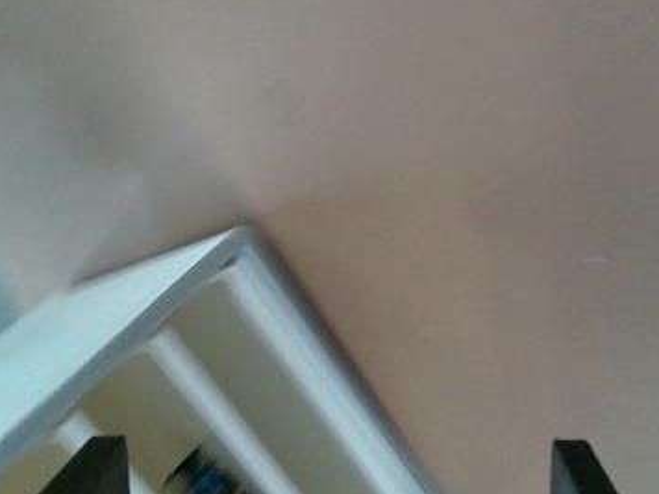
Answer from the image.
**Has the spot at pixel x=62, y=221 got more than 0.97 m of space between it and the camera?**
No.

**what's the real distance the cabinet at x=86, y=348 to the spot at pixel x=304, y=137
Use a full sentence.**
In the real scene, the cabinet at x=86, y=348 and the spot at pixel x=304, y=137 are separated by 0.172 m, point to point.

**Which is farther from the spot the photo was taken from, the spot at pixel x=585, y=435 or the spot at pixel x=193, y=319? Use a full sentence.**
Looking at the spot at pixel x=585, y=435 and the spot at pixel x=193, y=319, the one further back is the spot at pixel x=193, y=319.

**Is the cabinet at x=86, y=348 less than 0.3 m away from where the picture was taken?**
No.

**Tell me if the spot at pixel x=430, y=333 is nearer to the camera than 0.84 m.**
Yes.

